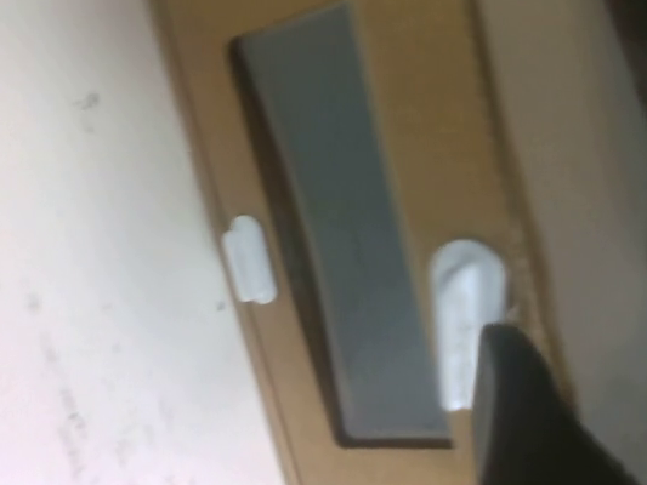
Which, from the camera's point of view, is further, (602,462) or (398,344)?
(398,344)

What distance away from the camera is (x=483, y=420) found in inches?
4.33

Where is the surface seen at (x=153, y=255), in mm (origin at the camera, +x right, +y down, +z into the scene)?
(-69, 5, 298)

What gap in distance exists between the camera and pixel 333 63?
0.936ft

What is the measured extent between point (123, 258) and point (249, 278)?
0.06 m

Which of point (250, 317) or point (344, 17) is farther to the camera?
point (250, 317)

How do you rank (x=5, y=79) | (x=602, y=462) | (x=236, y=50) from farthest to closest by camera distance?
(x=236, y=50)
(x=5, y=79)
(x=602, y=462)

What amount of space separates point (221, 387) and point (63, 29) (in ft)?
0.52

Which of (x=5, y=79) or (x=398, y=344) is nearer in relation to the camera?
(x=5, y=79)

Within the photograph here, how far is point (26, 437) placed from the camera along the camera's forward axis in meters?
0.24

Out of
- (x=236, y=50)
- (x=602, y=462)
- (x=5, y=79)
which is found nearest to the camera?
(x=602, y=462)

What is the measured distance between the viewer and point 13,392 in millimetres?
238

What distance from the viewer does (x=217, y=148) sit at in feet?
1.03

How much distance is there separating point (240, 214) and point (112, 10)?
0.319 ft

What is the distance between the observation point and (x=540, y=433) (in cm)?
8.1

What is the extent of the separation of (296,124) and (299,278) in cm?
6.7

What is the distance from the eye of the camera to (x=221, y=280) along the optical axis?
331 mm

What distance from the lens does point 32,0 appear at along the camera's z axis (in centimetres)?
26.5

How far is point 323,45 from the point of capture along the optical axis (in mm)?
284

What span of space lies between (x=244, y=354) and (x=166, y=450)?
0.202 feet

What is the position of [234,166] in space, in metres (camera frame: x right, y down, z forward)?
(-0.038, -0.032, 0.312)

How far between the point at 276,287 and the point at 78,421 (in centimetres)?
9.8

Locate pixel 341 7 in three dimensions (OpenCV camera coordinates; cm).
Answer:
(0.7, -8.8, 27.4)
